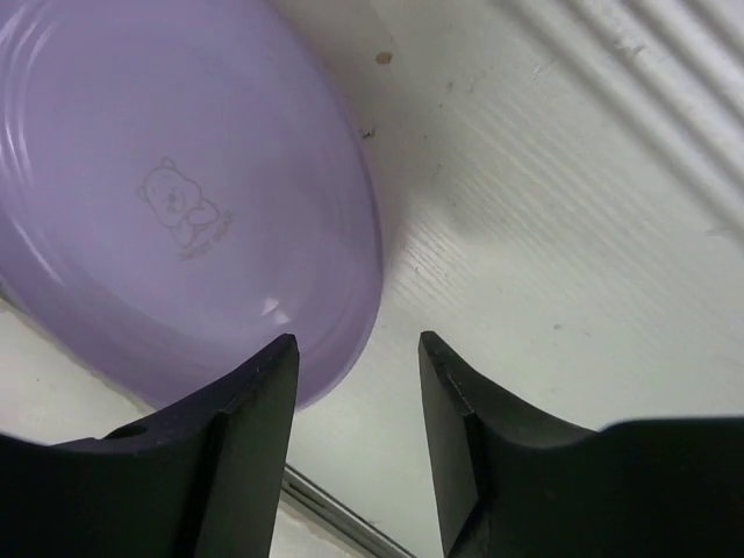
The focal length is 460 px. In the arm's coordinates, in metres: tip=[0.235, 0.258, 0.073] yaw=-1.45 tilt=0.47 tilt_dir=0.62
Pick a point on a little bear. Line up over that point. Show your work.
Little bear: pixel (181, 209)
Where the gripper would land: (390, 275)
Offset right in the picture ≈ -0.087 m
Offset up in the picture ≈ 0.027 m
Picture right, in the arm's axes = (cos(yaw), sin(yaw)) = (cos(-1.45), sin(-1.45)) = (0.121, -0.993)
Picture up, in the arm's axes = (-sin(yaw), cos(yaw)) = (0.993, 0.121)
Move = offset right × picture right + offset up × picture up = -0.087 × (0.121, -0.993) + 0.027 × (0.993, 0.121) = (0.016, 0.090) m
Target = tip + move = (0.235, 0.258) + (0.016, 0.090) = (0.251, 0.348) m
Distance to move = √(0.016² + 0.090²) = 0.091 m
Already lined up (within 0.02 m)? 0.091 ≥ 0.02, so no
